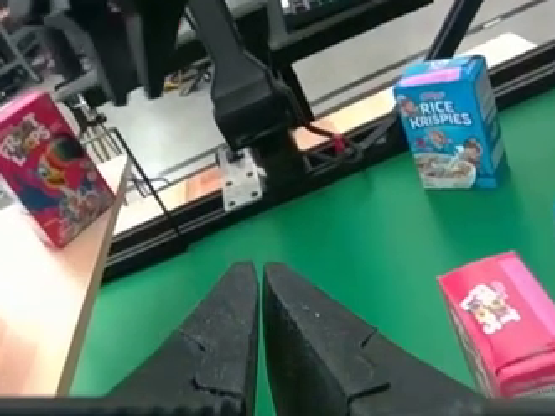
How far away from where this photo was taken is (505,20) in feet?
9.43

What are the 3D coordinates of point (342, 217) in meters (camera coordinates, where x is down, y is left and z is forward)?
(0.009, -0.067, 0.596)

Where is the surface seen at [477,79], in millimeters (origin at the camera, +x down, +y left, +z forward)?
(-111, -169, 487)

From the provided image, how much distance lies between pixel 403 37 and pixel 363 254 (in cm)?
283.3

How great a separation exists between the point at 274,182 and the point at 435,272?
23.9cm

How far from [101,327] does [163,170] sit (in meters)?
2.41

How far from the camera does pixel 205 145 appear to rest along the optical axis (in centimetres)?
303.0

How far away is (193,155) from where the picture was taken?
2983mm

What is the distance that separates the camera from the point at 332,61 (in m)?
3.20

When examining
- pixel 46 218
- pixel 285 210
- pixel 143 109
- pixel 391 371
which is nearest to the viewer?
pixel 391 371

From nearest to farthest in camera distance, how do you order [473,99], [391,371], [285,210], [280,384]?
[391,371] → [280,384] → [473,99] → [285,210]

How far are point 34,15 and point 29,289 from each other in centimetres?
21.6

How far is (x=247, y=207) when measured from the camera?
0.66m

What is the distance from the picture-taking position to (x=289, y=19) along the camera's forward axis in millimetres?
1000

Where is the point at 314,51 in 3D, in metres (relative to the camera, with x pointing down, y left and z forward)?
(-0.292, -0.065, 1.018)

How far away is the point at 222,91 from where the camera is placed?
0.59 m

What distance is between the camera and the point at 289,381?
3.31 inches

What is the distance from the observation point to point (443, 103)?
508 millimetres

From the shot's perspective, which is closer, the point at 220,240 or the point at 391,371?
the point at 391,371

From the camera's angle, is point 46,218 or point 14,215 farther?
point 14,215

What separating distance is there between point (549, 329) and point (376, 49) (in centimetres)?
305.6
